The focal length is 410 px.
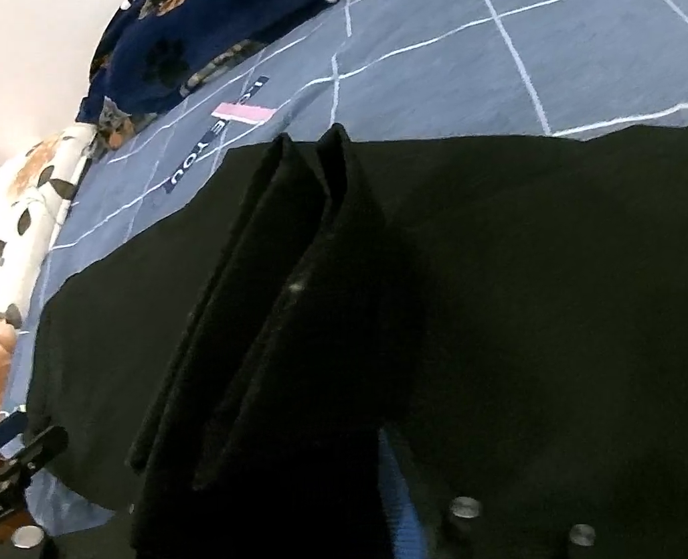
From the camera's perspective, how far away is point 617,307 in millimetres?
110

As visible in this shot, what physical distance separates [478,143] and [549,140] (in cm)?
3.2

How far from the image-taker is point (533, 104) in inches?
7.05

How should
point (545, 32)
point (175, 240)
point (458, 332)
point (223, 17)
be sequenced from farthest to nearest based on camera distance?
point (223, 17)
point (175, 240)
point (545, 32)
point (458, 332)

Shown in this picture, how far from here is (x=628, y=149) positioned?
0.416 ft

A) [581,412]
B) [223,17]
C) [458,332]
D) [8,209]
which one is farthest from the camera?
[8,209]

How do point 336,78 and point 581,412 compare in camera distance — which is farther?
point 336,78

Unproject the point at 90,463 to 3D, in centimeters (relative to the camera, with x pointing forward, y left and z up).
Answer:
(22.0, 17.0, -12.2)

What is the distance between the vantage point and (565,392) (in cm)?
11.0

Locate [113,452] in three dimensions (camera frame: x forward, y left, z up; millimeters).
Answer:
(209, 141, -105)

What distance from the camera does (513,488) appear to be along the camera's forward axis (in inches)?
4.08

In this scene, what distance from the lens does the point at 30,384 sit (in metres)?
0.319

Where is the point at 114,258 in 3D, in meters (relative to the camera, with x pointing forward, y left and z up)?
(0.304, 0.189, 0.022)

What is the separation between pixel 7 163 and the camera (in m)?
0.719

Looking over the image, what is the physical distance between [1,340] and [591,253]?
2.414 feet

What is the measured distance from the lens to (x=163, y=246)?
0.270 m

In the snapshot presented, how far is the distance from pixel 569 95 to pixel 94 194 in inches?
23.78

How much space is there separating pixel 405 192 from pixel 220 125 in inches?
10.14

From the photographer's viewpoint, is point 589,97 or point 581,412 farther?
point 589,97

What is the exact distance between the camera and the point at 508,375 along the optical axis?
0.402 feet

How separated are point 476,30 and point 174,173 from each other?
30.1cm

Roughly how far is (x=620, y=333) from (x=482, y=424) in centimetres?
5.3

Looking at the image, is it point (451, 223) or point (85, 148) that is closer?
point (451, 223)
